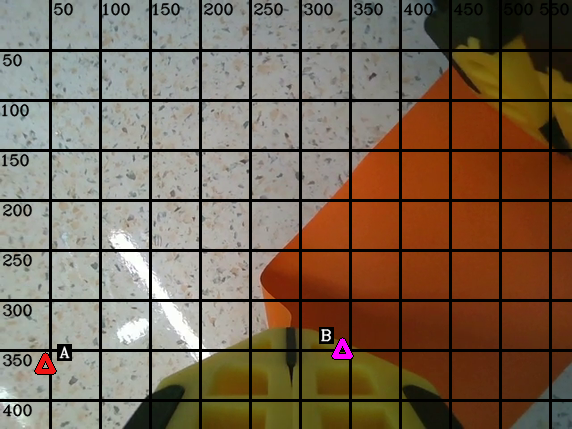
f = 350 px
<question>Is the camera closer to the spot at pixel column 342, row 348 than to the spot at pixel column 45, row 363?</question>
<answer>yes</answer>
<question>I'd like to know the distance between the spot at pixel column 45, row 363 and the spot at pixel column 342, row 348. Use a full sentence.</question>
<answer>In the real scene, the spot at pixel column 45, row 363 and the spot at pixel column 342, row 348 are separated by 13.0 centimetres, point to point.</answer>
